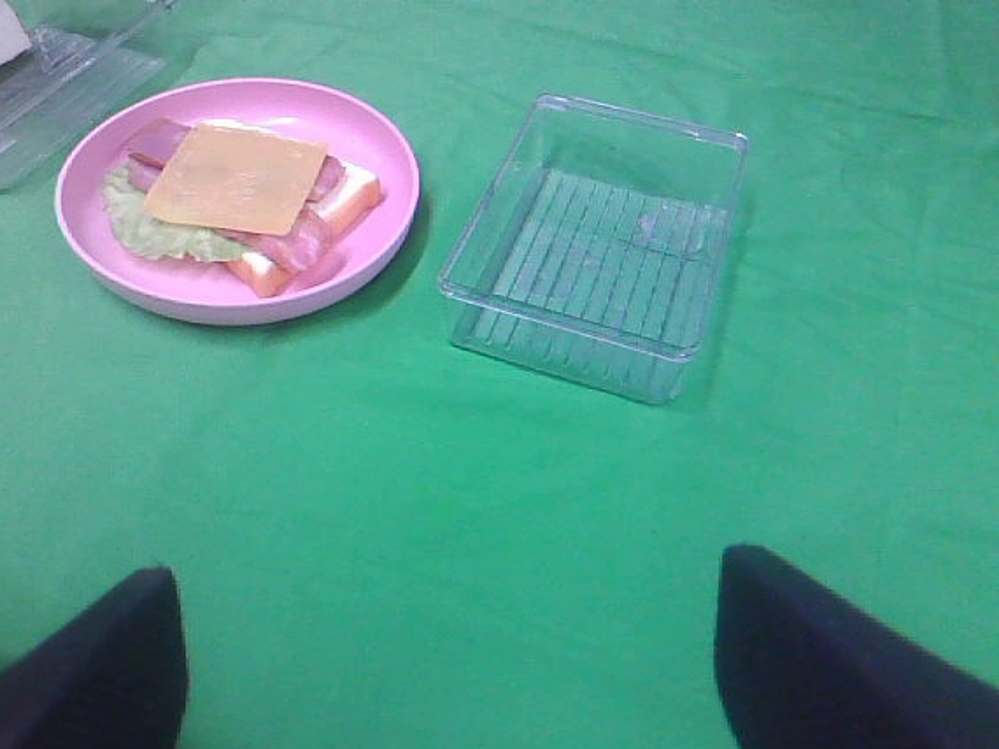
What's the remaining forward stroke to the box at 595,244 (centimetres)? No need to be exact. about 42cm
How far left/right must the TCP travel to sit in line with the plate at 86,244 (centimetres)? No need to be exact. 18cm left
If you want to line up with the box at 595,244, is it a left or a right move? right
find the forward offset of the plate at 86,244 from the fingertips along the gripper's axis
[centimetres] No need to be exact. about 38cm
